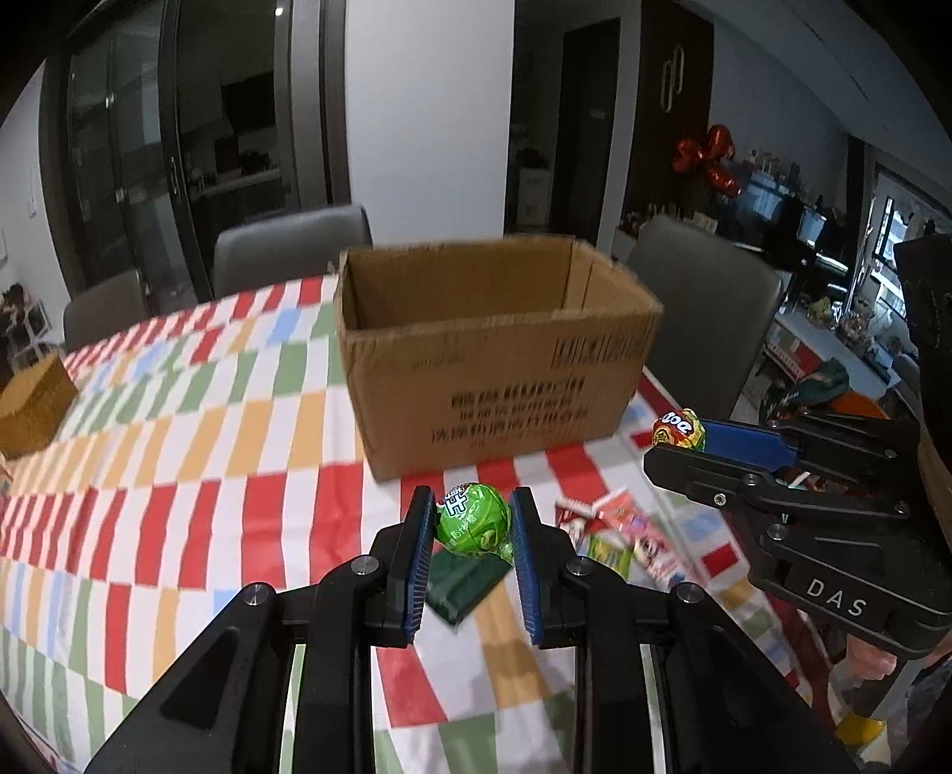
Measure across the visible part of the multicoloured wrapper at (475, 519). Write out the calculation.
True size ≈ 2.3 cm
Opposite edges: (474, 556), (477, 482)
Size in the image = √((477 − 474)² + (556 − 482)²) = 74 px
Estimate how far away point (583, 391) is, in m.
0.272
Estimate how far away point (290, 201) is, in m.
1.260
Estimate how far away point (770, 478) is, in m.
0.089
